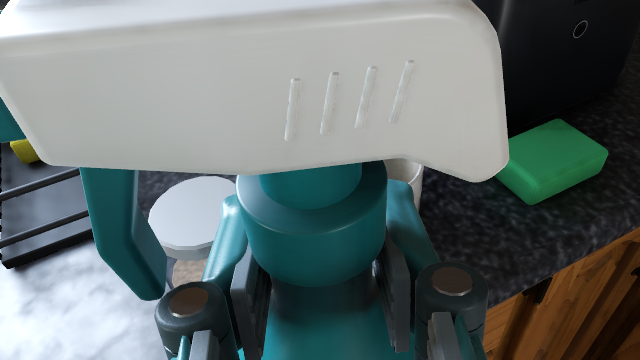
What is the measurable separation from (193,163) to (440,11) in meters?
0.046

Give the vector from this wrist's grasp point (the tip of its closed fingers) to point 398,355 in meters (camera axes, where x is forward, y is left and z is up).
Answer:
(0.005, -0.023, -0.032)

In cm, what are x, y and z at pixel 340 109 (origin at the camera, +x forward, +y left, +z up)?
(7.8, -0.3, 1.2)

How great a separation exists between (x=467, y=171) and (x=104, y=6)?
0.069 m

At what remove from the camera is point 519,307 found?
0.601 meters

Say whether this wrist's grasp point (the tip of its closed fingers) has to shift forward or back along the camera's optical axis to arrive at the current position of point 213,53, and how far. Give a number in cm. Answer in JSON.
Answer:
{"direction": "back", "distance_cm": 6.8}

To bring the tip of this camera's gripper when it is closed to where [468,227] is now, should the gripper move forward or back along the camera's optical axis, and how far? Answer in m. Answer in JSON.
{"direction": "forward", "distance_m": 0.331}

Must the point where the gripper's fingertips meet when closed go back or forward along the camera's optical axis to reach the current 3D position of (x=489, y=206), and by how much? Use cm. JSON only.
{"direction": "forward", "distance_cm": 34.9}

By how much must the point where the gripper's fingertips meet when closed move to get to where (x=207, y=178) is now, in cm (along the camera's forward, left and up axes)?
(23.8, 8.8, 2.0)

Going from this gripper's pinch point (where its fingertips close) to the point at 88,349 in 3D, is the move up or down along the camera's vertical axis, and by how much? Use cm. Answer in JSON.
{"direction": "down", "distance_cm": 12.3}

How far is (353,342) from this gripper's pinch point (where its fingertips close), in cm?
2.7

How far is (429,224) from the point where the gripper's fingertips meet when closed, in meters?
0.355

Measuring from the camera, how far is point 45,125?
0.070 meters

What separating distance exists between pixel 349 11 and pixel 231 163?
3.2 cm

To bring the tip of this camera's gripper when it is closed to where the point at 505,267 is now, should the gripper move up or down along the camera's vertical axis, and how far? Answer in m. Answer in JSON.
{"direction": "down", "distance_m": 0.060}

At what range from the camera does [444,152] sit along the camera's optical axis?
8.9cm

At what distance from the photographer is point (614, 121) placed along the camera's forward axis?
56.6 cm

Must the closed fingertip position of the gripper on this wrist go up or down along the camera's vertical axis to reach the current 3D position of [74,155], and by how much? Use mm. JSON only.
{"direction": "up", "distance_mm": 23}

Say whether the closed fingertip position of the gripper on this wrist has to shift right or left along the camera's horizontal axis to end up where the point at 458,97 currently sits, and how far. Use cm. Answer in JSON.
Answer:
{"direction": "right", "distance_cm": 2.3}

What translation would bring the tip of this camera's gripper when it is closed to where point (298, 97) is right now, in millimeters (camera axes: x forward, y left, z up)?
(-61, 3, 32)
